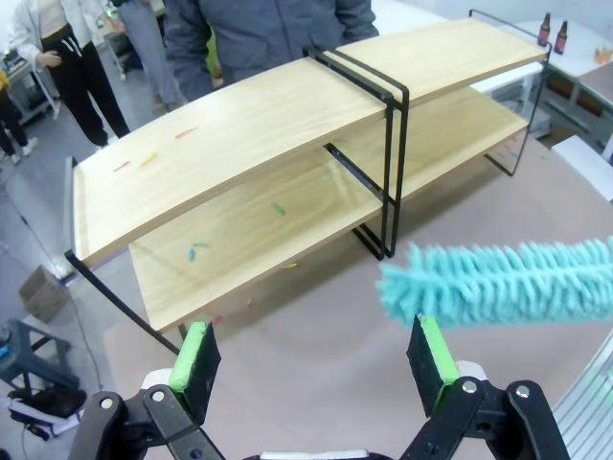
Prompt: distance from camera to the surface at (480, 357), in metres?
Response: 0.52 metres.

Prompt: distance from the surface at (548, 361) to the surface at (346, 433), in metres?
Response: 0.38 metres.

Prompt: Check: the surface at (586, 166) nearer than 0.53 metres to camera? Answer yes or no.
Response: No.

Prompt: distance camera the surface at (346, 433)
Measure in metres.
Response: 0.49 metres.

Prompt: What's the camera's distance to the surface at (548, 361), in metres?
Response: 0.49 metres.

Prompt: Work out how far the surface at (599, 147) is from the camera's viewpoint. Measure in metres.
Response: 1.75 metres.

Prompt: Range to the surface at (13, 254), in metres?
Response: 1.98 metres.

